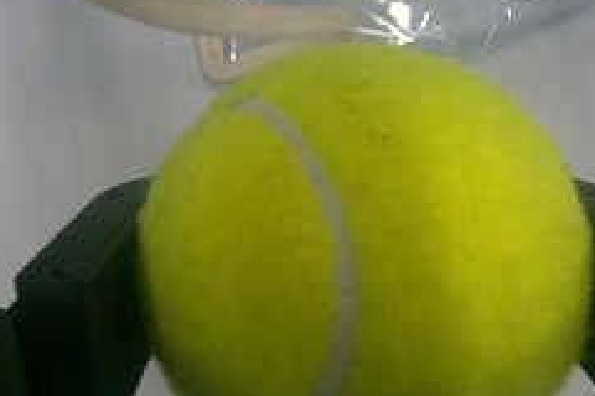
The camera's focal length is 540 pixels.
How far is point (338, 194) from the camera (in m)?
0.067
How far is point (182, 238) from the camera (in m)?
0.074
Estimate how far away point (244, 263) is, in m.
0.068
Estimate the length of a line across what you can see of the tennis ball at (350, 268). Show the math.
Physical size ≈ 6.5 cm
Opposite edges: (144, 279), (587, 257)
Size in pixels = √((587 - 144)² + (279 - 257)²) = 444 px
